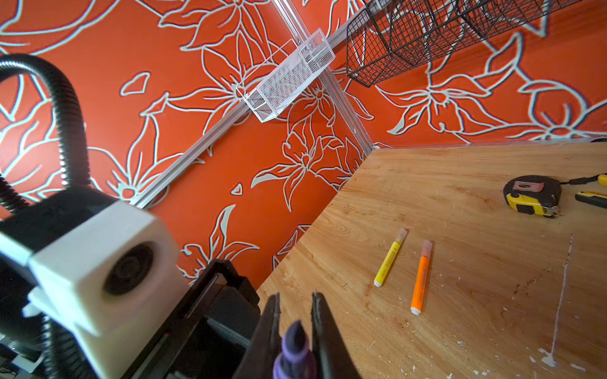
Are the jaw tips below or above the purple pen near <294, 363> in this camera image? above
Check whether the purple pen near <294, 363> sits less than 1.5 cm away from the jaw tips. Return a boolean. false
